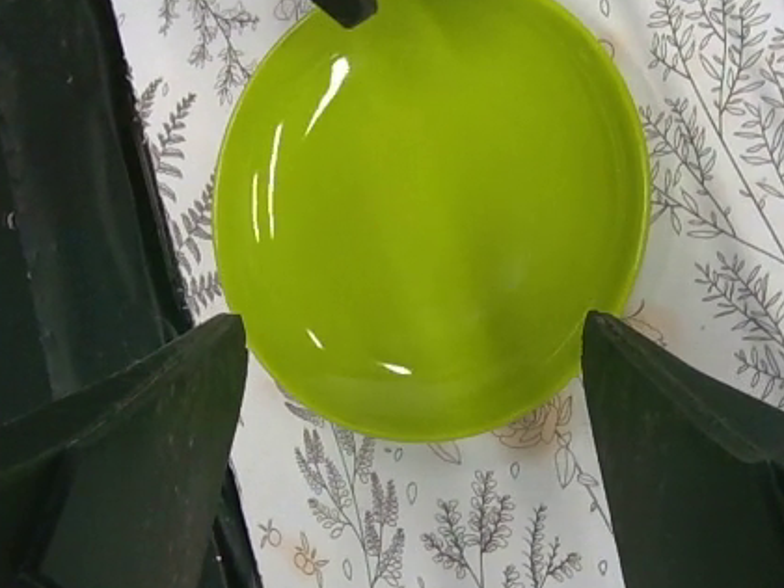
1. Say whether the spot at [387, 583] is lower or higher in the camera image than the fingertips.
lower
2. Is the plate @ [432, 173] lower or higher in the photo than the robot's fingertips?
higher
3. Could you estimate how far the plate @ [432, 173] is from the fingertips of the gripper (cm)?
about 10.0 centimeters
